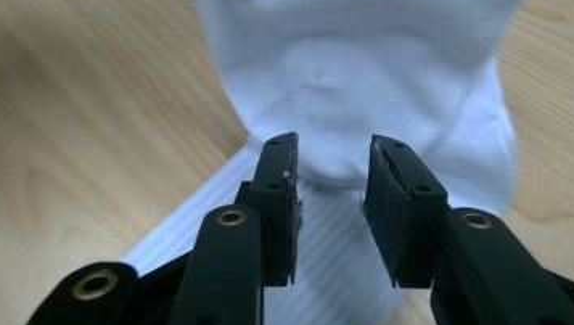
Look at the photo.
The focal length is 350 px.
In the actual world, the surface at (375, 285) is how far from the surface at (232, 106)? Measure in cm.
8.7 centimeters
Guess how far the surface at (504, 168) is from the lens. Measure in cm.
12.2 centimeters
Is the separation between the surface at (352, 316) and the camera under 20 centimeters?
yes
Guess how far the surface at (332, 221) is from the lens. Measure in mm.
109 millimeters
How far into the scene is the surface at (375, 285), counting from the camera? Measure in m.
0.110 meters
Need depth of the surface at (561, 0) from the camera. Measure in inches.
6.6 inches
